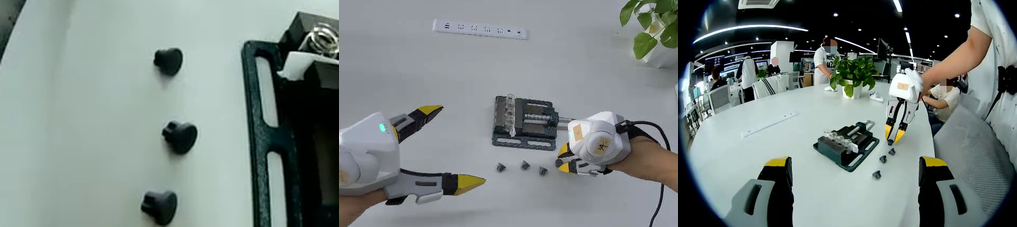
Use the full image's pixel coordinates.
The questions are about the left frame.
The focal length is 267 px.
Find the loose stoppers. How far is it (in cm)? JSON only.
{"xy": [179, 137], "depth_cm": 14.4}
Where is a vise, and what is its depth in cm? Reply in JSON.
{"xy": [335, 153], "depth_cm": 13.1}
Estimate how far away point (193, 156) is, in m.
0.155
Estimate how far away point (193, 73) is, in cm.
17.4
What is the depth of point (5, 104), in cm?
16.3
